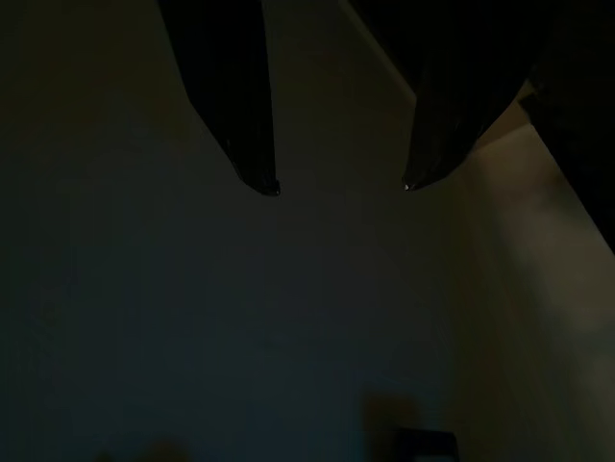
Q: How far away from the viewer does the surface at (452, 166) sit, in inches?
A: ~3.6in
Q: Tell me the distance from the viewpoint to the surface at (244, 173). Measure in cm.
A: ~9.5cm
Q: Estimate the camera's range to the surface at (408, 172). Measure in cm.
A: ~10.8cm
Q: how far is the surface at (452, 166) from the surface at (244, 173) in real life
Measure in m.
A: ~0.051m
